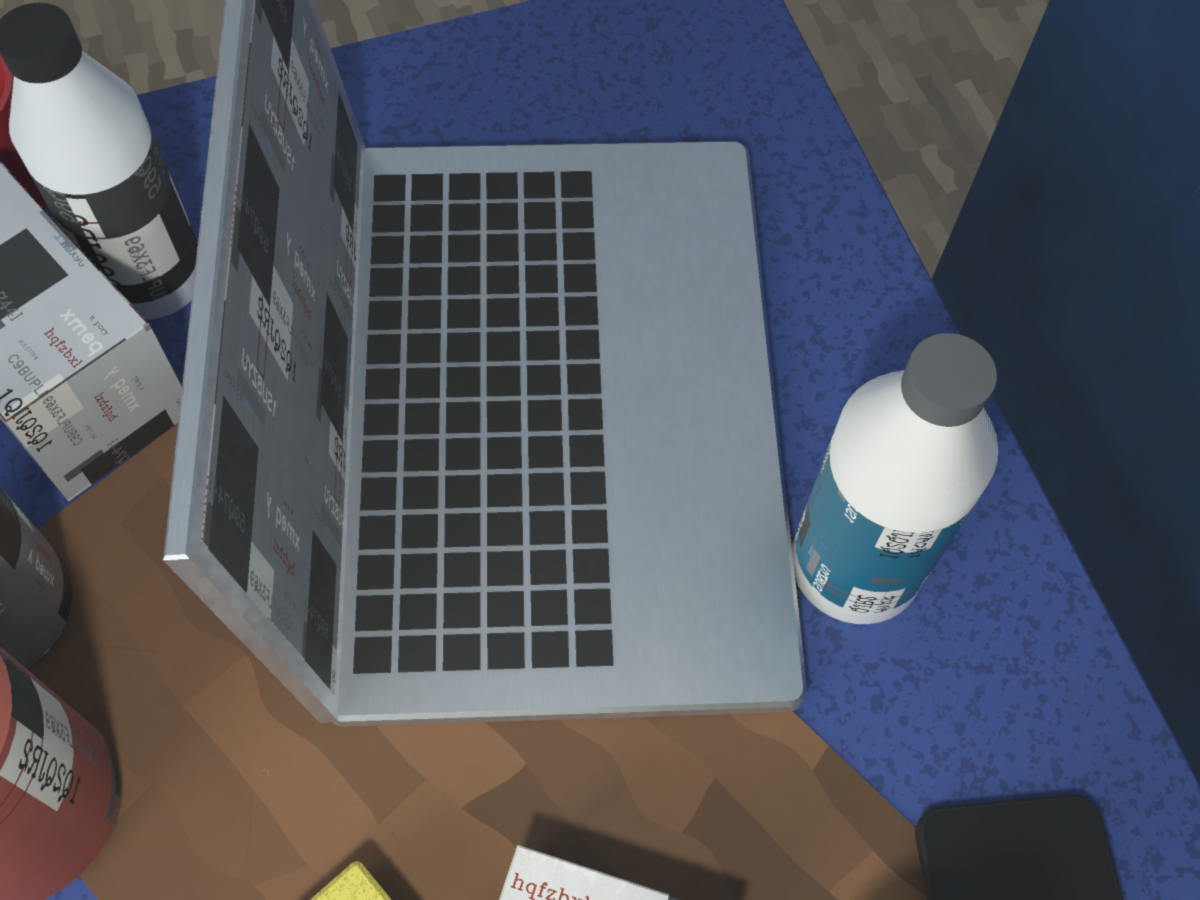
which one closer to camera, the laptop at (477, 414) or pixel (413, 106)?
The laptop at (477, 414).
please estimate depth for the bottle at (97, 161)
Approximately 22.6 inches.
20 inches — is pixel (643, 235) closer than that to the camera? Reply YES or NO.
NO.
